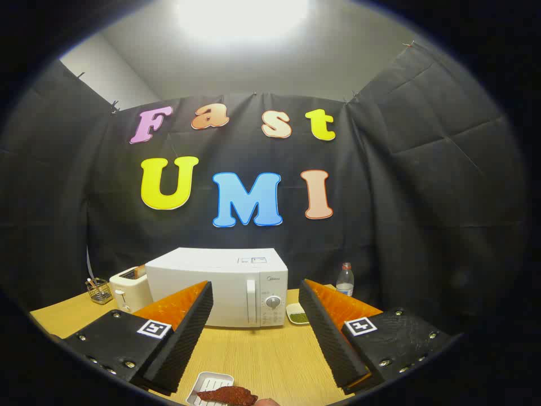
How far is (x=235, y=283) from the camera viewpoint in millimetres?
401

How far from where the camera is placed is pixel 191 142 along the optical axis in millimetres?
900

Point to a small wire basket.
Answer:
(99, 290)

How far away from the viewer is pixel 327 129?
102.4cm

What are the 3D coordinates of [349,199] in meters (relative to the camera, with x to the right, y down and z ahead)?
(0.424, -0.022, 0.926)

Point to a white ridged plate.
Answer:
(207,385)

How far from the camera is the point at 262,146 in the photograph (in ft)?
3.130

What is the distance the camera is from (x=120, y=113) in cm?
85.2

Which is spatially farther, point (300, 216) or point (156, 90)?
point (156, 90)

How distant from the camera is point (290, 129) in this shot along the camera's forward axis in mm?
1000

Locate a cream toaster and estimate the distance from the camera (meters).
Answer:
(127, 289), 0.365 meters

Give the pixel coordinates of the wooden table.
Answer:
(258, 355)

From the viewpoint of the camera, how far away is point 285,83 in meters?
1.644

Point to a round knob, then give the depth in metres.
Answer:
(273, 302), 0.400 metres

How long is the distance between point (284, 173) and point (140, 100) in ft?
7.274

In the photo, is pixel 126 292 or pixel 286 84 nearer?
pixel 126 292

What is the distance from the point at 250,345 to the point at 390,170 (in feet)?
3.251

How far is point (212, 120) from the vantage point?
3.118 feet

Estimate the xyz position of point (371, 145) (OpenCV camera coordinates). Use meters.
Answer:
(0.577, -0.374, 0.889)

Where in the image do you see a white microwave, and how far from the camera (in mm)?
(230, 287), 399 mm

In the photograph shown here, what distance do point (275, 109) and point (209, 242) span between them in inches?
37.92

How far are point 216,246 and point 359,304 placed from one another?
31.96 inches

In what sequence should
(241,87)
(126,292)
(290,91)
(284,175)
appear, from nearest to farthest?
1. (126,292)
2. (284,175)
3. (290,91)
4. (241,87)
